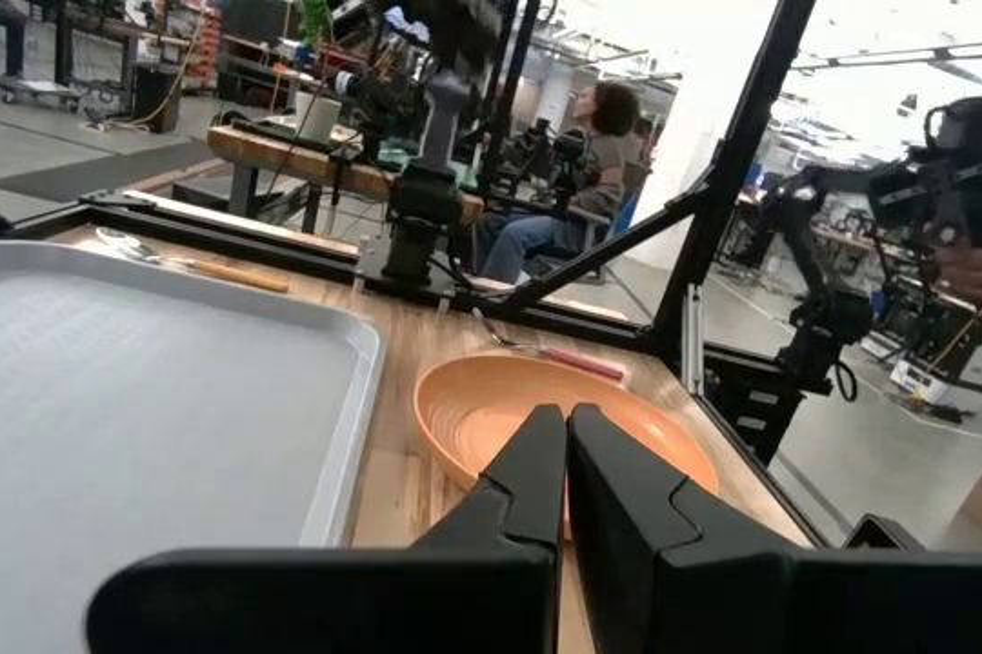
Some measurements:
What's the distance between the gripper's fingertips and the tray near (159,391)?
Around 41.2 cm to the tray near (159,391).
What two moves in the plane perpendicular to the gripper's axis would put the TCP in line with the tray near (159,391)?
Go 27.3 cm to the left and 12.8 cm down.
